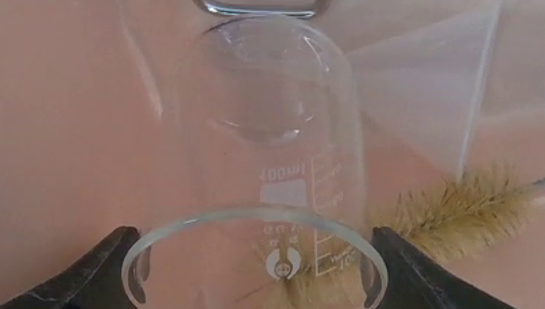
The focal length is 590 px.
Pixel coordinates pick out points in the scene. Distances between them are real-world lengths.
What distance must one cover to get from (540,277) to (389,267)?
83 mm

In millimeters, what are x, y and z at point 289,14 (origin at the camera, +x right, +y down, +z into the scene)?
(6, -50, 210)

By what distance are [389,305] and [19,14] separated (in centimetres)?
10.1

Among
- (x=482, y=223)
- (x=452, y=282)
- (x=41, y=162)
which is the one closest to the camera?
(x=452, y=282)

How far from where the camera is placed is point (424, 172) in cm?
22.5

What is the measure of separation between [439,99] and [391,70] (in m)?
0.022

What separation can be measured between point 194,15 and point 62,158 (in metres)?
0.088

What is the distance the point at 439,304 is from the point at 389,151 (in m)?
0.145

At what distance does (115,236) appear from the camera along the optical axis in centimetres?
12.9

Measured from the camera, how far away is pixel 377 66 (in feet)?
0.719

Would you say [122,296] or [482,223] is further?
[482,223]

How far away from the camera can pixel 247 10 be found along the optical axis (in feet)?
0.688

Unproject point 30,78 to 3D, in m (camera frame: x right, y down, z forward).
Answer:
(-0.054, -0.017, 0.129)

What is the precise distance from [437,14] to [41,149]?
14.2 cm

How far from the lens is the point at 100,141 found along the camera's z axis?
0.154m

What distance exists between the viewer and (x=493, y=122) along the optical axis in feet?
0.742

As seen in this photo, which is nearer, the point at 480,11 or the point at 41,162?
the point at 41,162

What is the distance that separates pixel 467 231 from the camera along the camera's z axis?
197mm

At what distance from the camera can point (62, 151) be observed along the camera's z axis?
13.8cm

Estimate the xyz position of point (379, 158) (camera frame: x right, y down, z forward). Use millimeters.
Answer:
(42, 2, 234)

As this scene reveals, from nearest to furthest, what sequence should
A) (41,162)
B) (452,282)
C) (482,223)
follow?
(452,282)
(41,162)
(482,223)

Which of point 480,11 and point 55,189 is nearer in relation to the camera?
point 55,189

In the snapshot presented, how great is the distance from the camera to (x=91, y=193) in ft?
0.480
